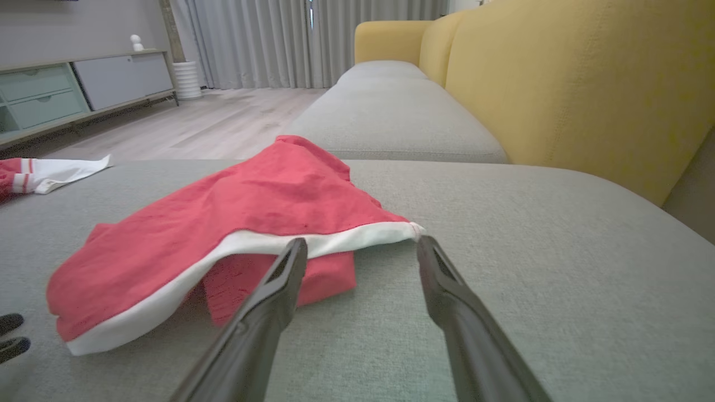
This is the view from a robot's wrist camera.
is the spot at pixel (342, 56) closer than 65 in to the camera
no
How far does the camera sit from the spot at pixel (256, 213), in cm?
The spot at pixel (256, 213) has a depth from the camera of 17 cm.
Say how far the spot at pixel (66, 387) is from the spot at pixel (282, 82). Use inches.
A straight line from the spot at pixel (66, 387) to the spot at pixel (282, 82) would be 153 in long.
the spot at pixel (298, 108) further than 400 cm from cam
no
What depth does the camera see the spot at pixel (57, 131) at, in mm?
In camera coordinates, the spot at pixel (57, 131) has a depth of 1905 mm.
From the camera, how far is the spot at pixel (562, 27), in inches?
The range from the camera to the spot at pixel (562, 27) is 19 in.
